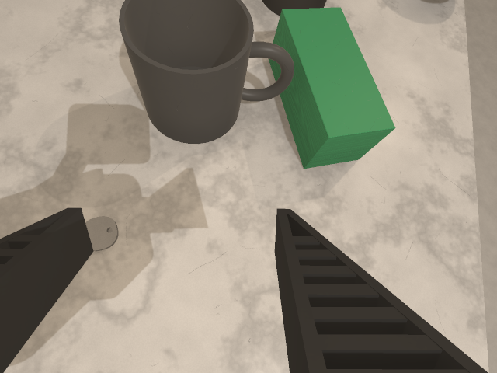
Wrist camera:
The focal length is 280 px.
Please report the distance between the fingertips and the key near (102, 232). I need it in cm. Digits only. 13.5
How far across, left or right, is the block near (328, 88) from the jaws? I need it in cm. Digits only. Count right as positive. +8.2
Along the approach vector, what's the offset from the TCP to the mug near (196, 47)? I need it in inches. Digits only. 7.5
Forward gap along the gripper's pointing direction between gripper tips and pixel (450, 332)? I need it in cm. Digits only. 6.7
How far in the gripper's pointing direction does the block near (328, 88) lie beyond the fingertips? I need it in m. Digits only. 0.142
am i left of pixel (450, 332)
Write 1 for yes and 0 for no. 1
